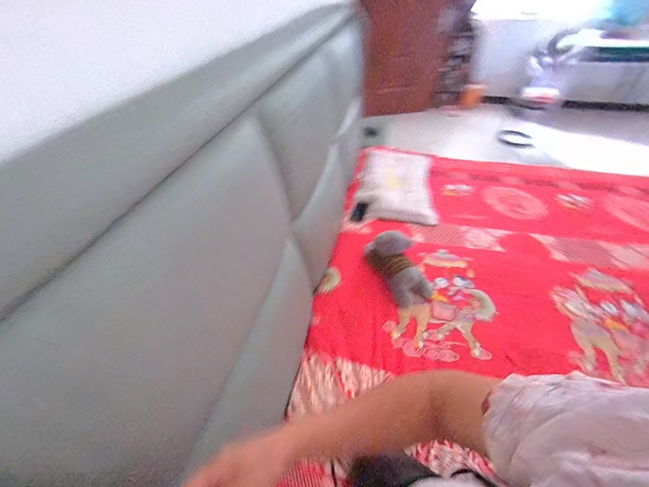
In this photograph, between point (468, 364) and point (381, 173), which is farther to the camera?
point (381, 173)

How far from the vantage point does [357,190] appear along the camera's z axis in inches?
55.99

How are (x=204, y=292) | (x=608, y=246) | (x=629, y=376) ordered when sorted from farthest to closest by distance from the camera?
(x=608, y=246)
(x=629, y=376)
(x=204, y=292)

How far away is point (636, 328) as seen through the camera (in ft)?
3.18

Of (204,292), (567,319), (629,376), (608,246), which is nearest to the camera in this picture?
(204,292)

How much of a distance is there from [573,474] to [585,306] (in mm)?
1175

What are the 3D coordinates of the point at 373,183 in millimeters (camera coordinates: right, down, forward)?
(289, -347, 1625)

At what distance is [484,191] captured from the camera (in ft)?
5.03

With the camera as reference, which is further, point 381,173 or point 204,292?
point 381,173

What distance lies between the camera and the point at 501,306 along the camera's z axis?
104.2 centimetres

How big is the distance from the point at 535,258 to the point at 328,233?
2.964 ft

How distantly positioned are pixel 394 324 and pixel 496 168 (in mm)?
1279

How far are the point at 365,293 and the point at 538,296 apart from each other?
2.232 ft

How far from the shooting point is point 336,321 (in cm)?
96.4

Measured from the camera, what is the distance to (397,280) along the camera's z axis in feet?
3.54

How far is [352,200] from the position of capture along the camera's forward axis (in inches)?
55.21

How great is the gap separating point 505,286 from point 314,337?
0.79 meters

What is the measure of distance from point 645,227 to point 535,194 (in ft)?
1.65

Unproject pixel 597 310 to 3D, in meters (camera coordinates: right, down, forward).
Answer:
(1.001, 0.247, 1.021)

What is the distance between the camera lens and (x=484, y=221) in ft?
4.73

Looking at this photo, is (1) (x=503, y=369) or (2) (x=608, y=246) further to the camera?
(2) (x=608, y=246)

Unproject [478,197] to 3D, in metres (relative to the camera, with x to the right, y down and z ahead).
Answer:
(0.824, -0.246, 1.492)

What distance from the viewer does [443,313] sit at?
3.343 feet
